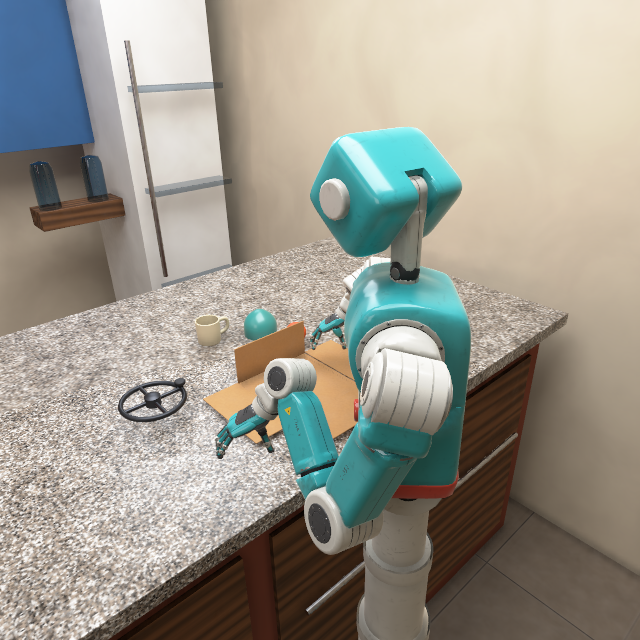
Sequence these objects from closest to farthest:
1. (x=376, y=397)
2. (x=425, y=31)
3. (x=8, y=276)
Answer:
(x=376, y=397)
(x=425, y=31)
(x=8, y=276)

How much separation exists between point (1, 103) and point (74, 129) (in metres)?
0.325

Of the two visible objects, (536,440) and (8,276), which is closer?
(536,440)

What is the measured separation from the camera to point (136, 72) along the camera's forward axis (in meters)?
2.332

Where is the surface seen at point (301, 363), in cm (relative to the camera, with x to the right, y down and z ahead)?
(-2.7, 6.4, 75.7)

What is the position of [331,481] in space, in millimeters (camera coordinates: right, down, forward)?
(14, 200, 642)

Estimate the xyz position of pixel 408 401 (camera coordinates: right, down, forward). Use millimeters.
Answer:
(90, 83, 524)

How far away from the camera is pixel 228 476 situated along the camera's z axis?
102.3cm

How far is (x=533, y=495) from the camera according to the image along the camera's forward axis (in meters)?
2.093

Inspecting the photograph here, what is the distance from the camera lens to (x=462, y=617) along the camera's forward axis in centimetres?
172.7

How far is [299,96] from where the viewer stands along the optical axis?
2.376 m

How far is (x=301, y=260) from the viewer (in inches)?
82.68

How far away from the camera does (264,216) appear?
288.9 cm

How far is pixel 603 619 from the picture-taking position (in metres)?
1.712

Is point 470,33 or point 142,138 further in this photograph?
point 142,138

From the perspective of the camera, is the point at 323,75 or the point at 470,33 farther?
the point at 323,75

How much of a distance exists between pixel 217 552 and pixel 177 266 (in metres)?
2.116

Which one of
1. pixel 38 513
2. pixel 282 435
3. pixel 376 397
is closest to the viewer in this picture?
pixel 376 397

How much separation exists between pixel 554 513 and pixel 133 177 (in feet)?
7.748

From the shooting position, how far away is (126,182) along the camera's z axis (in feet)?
8.338

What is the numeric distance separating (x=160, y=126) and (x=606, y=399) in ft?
7.307

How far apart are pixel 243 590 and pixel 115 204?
2.149m

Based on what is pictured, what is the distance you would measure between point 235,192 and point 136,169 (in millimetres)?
676
